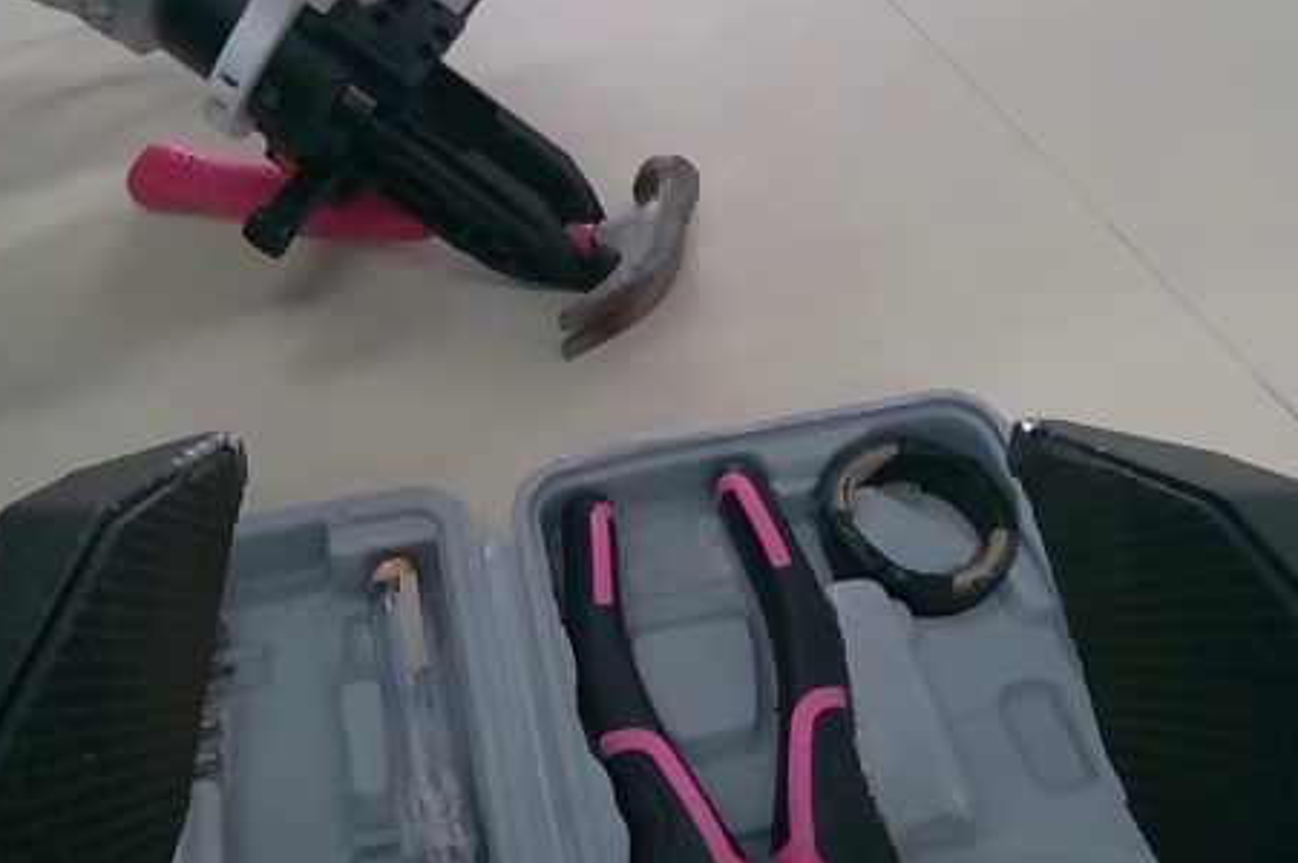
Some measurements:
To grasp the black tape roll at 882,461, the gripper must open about 4 cm.
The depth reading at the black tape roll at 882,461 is 27 cm.
